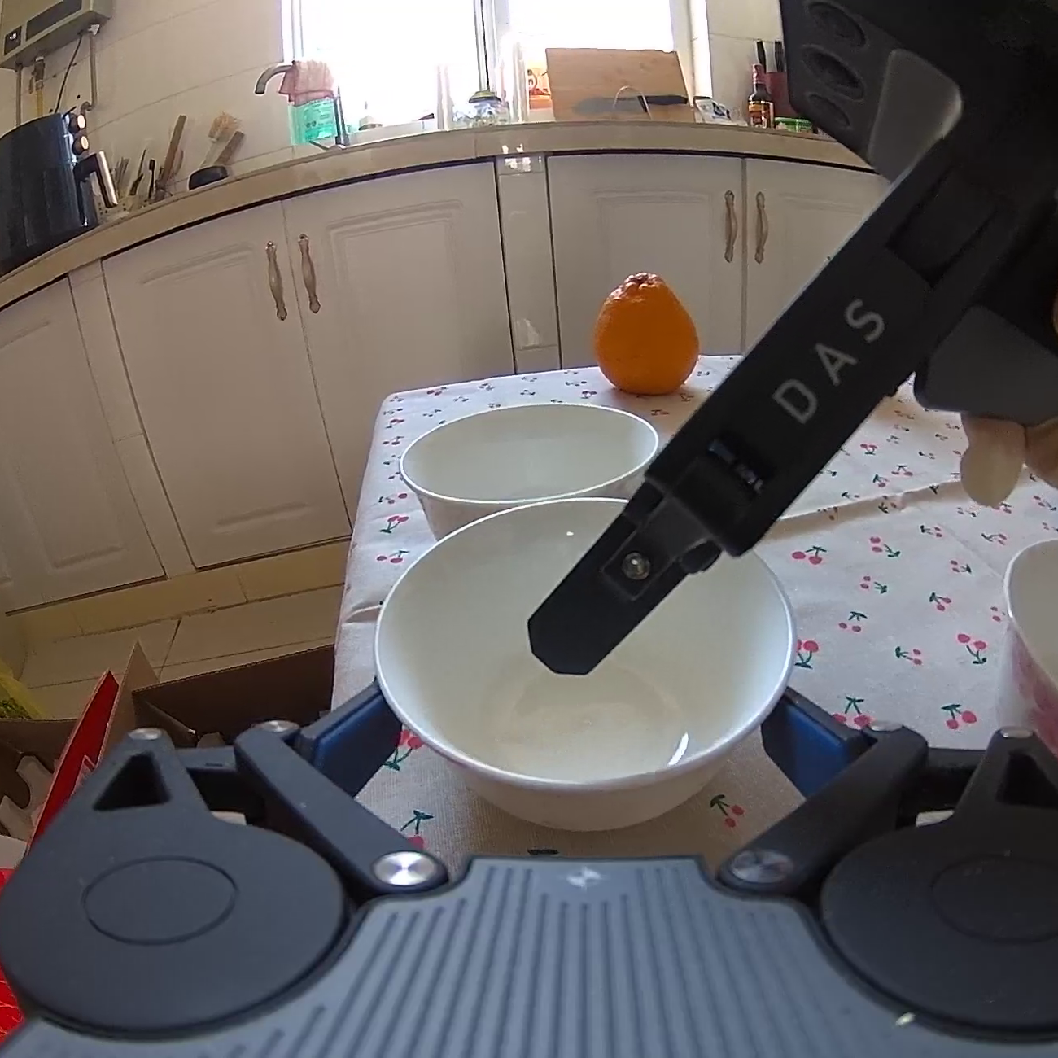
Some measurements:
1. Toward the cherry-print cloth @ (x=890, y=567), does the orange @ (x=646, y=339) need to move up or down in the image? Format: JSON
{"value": "down"}
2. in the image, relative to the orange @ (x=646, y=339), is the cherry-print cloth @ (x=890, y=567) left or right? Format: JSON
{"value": "right"}
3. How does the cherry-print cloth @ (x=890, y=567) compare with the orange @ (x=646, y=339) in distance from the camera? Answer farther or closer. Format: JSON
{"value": "closer"}
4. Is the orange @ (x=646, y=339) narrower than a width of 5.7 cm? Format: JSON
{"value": false}
